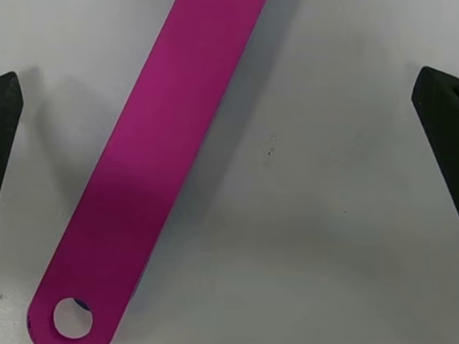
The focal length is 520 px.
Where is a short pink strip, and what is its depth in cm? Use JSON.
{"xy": [173, 112], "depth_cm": 12.1}
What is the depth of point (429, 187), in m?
0.131
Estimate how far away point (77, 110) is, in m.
0.135
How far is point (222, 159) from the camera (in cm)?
13.3
